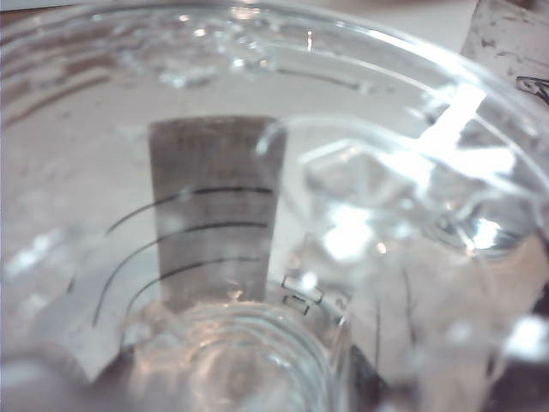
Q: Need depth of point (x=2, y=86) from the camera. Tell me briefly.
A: Looking through the camera, point (x=2, y=86) is about 23.8 cm away.
